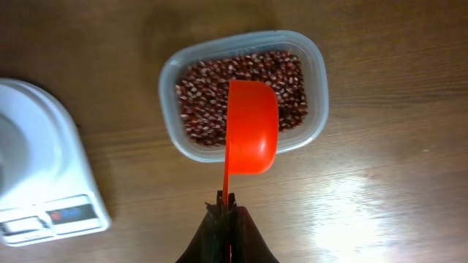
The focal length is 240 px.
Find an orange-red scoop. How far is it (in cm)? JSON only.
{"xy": [252, 103], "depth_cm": 12.6}
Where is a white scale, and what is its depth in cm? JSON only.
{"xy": [53, 208], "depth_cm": 31.6}
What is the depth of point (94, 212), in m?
0.317
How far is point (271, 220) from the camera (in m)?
0.338
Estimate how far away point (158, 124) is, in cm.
31.2
